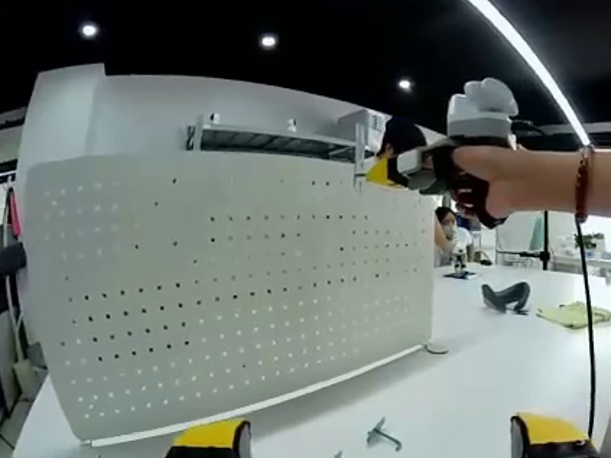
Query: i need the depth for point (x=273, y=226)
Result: 43.5 centimeters.
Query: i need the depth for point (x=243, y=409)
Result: 39.7 centimeters.
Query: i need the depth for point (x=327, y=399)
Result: 42.5 centimeters.
